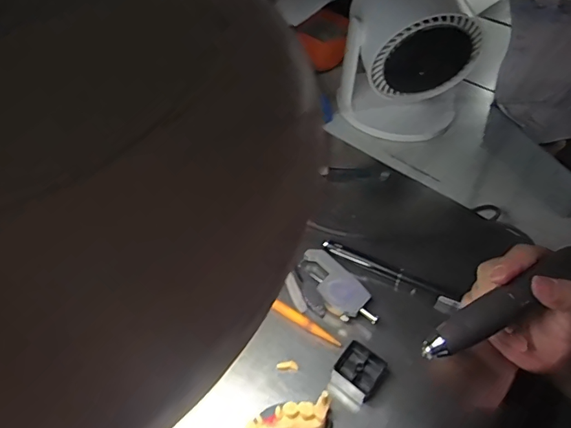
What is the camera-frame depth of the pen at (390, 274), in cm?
43.6
